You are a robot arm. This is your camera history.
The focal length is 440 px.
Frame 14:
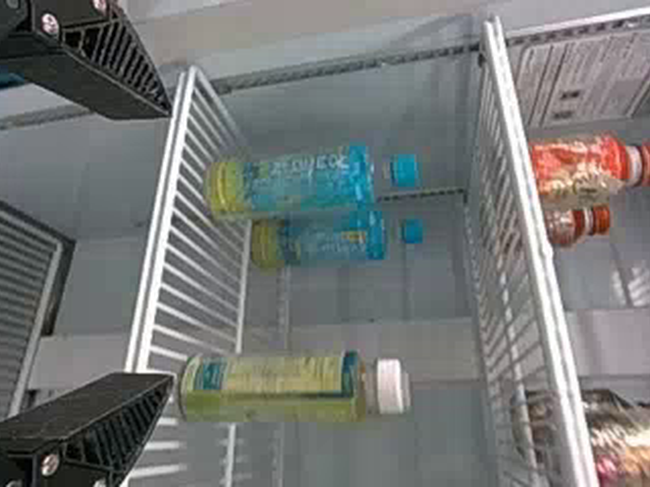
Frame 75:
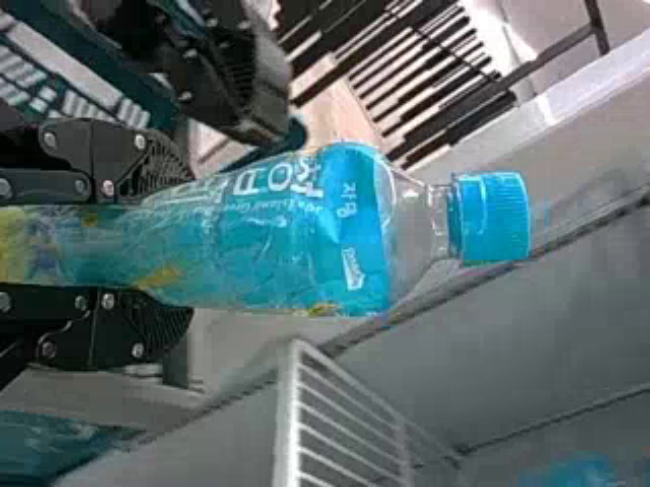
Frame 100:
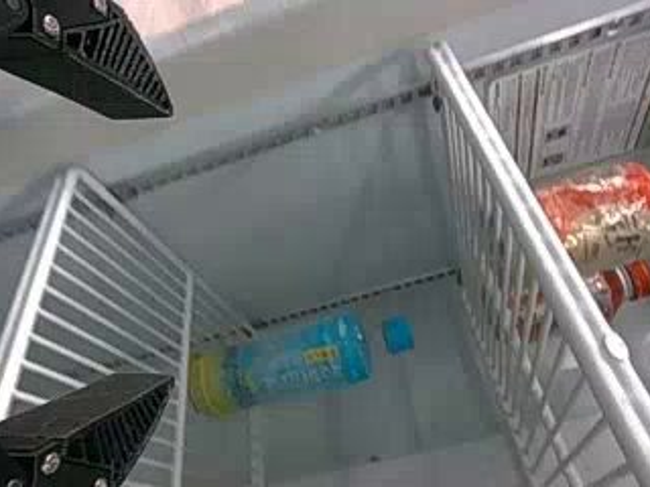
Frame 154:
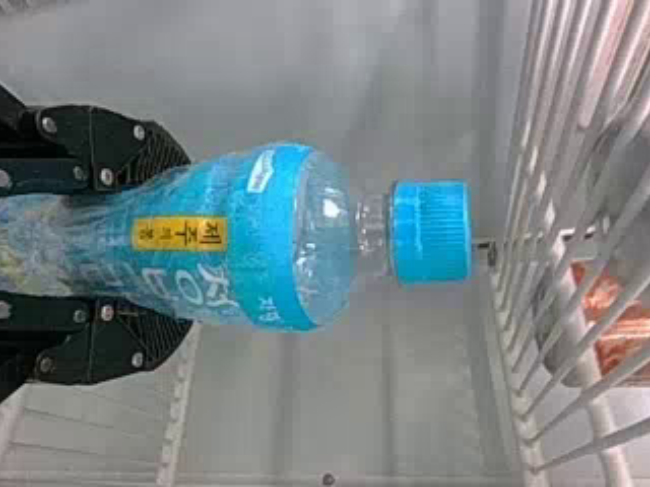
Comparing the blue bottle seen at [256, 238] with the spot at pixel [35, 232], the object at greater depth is the spot at pixel [35, 232].
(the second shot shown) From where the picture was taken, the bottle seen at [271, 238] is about 4.4 in away.
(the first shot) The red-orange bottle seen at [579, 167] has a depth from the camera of 14.4 in.
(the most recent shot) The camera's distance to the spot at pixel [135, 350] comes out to 5.4 in.
